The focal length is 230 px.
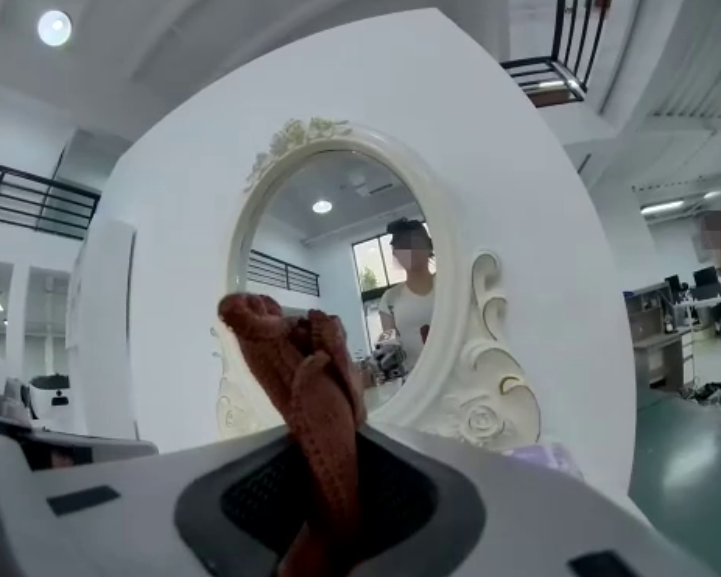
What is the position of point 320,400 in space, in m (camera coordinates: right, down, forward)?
(-0.016, 0.045, 0.088)

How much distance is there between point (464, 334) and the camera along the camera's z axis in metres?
0.306

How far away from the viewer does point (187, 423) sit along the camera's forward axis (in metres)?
0.543

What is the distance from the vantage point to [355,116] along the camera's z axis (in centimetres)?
46.9

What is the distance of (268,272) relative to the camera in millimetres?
532

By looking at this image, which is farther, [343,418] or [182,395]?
[182,395]

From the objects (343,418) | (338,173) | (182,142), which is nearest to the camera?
(343,418)

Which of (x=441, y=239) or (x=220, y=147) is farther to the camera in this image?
(x=220, y=147)

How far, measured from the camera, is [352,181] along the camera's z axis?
0.458 metres

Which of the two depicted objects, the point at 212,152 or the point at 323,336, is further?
the point at 212,152

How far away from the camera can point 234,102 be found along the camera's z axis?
0.739 m

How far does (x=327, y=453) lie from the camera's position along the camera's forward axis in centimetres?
8.0

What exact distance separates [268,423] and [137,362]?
0.855m

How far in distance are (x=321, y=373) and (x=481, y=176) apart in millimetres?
410

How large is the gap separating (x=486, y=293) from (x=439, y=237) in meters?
0.103

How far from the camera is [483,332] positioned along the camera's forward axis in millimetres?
301

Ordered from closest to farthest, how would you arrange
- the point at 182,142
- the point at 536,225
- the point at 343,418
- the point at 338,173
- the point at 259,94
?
the point at 343,418 → the point at 536,225 → the point at 338,173 → the point at 259,94 → the point at 182,142

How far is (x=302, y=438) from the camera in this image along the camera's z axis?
8.0cm

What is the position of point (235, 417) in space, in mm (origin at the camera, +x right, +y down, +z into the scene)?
(-275, 287, 441)

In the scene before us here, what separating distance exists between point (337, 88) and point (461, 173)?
0.425 metres

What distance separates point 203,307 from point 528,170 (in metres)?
0.792

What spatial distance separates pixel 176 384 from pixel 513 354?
34.14 inches

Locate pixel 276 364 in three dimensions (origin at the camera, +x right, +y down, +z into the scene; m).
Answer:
(-0.035, 0.032, 0.092)
